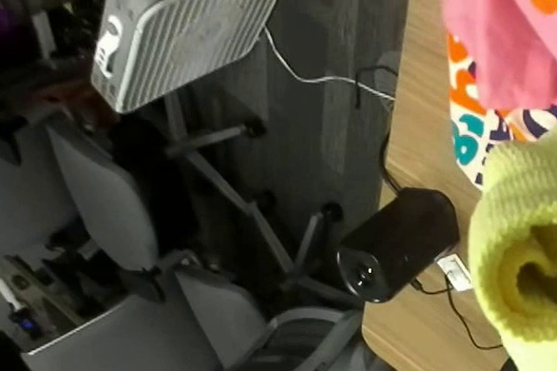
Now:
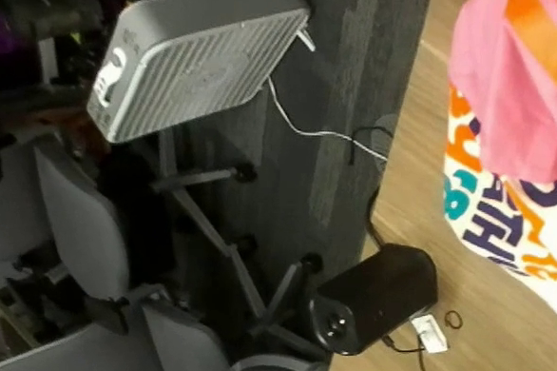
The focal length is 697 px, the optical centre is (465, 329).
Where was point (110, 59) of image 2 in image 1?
[107, 28]
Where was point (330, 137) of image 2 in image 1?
[333, 82]
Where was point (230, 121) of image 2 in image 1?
[232, 76]
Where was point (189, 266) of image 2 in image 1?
[213, 228]
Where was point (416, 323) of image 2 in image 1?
[442, 264]
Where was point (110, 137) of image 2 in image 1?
[118, 107]
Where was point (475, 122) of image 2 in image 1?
[473, 65]
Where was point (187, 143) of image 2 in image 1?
[193, 104]
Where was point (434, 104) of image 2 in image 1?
[433, 42]
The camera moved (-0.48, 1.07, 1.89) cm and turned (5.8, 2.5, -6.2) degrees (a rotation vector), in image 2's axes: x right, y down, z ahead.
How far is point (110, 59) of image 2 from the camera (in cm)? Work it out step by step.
Match in image 1: (107, 28)
Lens distortion: small
With the camera's turn undone = (107, 28) rotated by (-5.8, -2.5, 6.2) degrees = (114, 66)
Shift in y = 66 − 59 = 7 px, too small to triangulate
Estimated depth ≈ 173.8 cm
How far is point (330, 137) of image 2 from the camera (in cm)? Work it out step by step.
Match in image 1: (333, 82)
Lens distortion: small
With the camera's turn undone = (333, 82) rotated by (-5.8, -2.5, 6.2) degrees = (329, 143)
Shift in y = 143 − 137 = 6 px, too small to triangulate
Estimated depth ≈ 218.3 cm
